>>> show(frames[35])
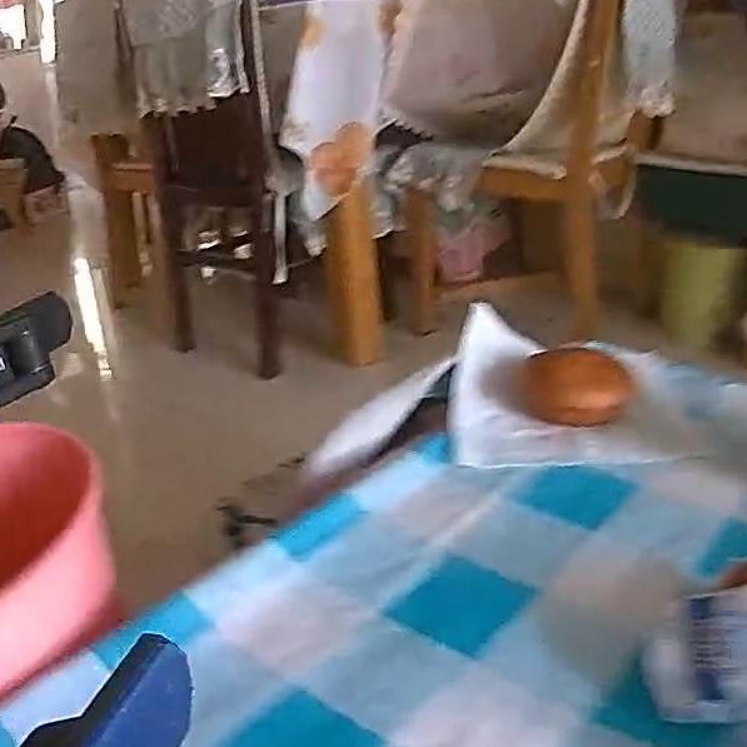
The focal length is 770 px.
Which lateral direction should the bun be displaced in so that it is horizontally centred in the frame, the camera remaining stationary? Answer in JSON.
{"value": "left"}

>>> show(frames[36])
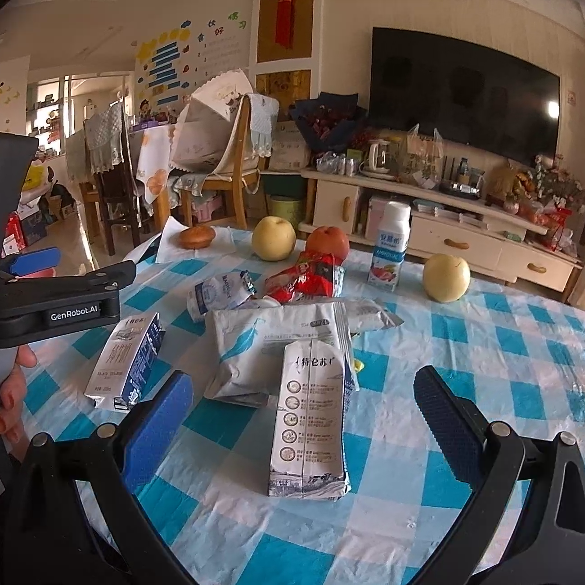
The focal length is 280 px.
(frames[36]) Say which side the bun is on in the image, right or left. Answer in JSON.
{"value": "left"}

